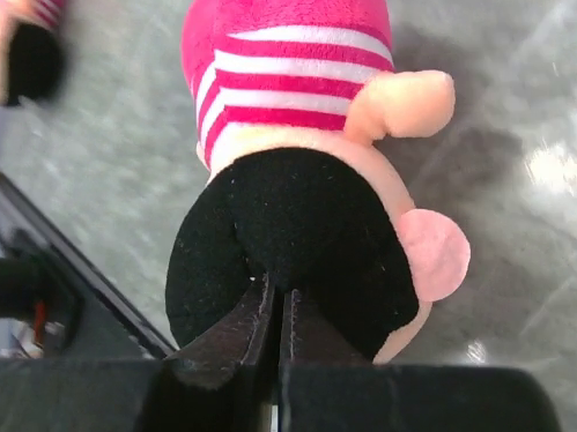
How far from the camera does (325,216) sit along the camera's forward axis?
0.454 ft

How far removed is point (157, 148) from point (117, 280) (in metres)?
0.12

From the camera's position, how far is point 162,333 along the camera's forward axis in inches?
13.12

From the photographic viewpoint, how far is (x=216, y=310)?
0.15 m

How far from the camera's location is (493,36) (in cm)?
19.5

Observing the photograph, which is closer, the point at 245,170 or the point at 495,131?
the point at 245,170

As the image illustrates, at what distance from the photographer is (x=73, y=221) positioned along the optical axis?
0.45 m

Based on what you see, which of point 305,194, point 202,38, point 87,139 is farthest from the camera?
point 87,139

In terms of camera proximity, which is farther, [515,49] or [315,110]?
[515,49]

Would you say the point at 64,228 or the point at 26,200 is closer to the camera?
the point at 64,228

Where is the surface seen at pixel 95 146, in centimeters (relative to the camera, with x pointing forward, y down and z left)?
(44.1, -6.7, 18.5)

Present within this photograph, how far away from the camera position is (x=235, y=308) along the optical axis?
108mm

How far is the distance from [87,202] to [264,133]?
0.34 m

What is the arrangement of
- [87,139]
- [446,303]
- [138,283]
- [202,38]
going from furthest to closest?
[87,139]
[138,283]
[446,303]
[202,38]

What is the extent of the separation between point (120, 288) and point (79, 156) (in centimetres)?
16.4

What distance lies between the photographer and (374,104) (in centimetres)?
15.5

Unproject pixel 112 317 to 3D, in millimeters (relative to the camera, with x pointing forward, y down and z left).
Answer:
(381, 85, 147)

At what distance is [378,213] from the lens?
14.3 cm

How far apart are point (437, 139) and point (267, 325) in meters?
0.14

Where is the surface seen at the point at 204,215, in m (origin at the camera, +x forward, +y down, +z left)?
(0.155, 0.000, 0.029)

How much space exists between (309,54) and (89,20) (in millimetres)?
427

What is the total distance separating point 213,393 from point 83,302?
1.383 ft

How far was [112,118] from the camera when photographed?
0.42 metres
